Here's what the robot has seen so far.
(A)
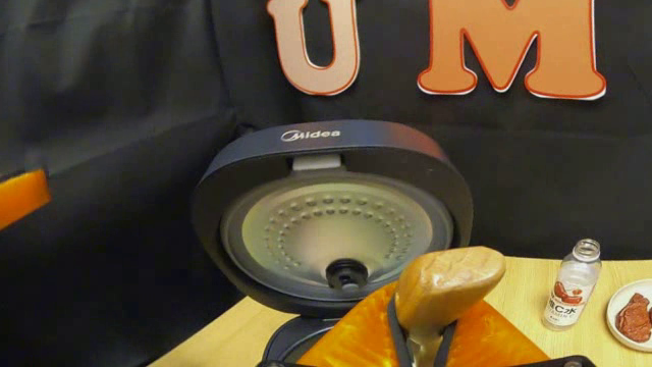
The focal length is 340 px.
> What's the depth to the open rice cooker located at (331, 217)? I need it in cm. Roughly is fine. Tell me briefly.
Approximately 25cm.
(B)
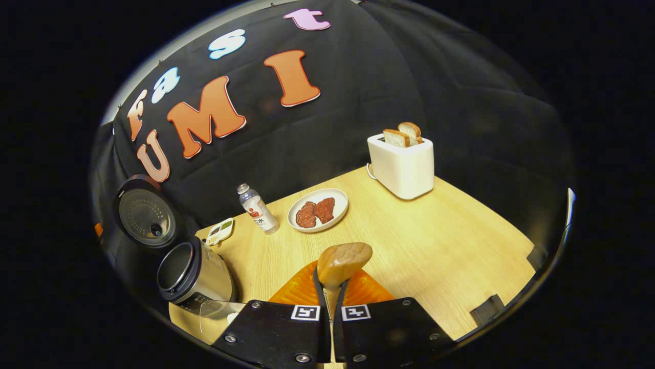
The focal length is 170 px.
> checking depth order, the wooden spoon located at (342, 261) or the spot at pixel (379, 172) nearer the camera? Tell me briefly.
The wooden spoon located at (342, 261), I think.
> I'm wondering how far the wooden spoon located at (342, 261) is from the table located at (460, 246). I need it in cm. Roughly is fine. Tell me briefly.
I get 29cm.
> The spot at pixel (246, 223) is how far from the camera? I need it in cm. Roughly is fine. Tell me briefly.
61cm, roughly.
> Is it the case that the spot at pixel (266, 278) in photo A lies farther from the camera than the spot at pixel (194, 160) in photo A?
no
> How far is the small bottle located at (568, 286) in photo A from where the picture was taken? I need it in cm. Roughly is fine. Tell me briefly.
The depth is 34cm.
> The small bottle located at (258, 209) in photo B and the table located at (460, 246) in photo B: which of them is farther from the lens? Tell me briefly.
The more distant is the small bottle.
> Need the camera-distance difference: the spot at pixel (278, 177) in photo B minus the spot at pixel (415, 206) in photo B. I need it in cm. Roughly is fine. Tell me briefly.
It's 29cm farther away.
